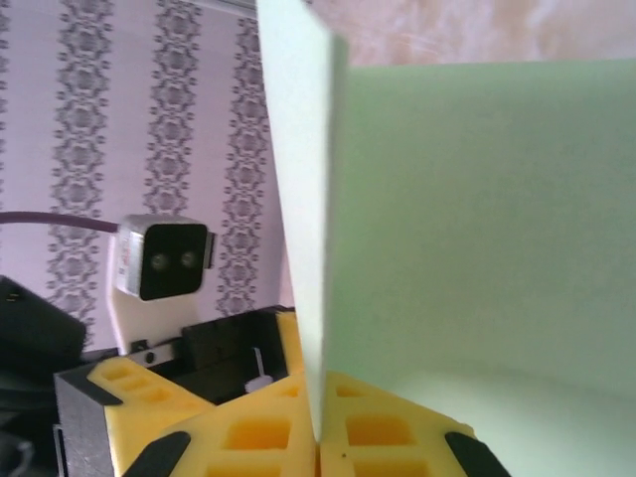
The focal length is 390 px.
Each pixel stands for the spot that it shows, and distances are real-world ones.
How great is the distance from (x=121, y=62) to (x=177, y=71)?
0.082 metres

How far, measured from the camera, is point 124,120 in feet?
2.016

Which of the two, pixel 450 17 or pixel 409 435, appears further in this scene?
pixel 450 17

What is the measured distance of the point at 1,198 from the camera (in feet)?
1.879

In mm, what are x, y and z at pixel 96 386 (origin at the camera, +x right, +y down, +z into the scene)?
(-79, 51, 138)

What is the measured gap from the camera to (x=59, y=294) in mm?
611

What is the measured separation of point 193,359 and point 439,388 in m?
0.124

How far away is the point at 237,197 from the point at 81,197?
241 millimetres

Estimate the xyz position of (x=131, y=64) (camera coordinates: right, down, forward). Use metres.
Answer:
(-0.293, -0.281, 0.608)

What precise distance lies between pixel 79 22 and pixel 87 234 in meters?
0.319

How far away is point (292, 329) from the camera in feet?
0.744

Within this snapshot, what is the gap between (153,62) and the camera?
2.028ft

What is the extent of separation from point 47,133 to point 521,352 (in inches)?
26.92

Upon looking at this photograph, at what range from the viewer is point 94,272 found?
2.046ft

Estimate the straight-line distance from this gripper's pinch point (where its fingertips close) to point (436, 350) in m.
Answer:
0.079

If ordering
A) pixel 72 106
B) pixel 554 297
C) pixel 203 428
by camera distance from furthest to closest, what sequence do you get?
1. pixel 72 106
2. pixel 554 297
3. pixel 203 428

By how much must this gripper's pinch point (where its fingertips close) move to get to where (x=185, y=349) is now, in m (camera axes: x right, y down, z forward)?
(-0.071, 0.021, 0.112)

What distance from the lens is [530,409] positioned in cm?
15.3

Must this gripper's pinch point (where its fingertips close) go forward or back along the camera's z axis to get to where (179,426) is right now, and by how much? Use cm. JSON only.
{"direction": "back", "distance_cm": 2.7}

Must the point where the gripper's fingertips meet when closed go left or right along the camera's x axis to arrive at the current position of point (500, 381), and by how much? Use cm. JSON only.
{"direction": "right", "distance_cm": 7.2}

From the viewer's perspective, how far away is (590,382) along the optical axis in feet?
0.498

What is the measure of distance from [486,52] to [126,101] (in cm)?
55.9

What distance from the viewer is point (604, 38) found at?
0.179 meters

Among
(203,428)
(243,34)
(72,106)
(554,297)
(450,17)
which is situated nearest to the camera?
(203,428)

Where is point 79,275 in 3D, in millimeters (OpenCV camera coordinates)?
(-379, 52, 617)

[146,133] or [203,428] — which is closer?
[203,428]

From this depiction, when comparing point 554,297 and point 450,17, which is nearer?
point 554,297
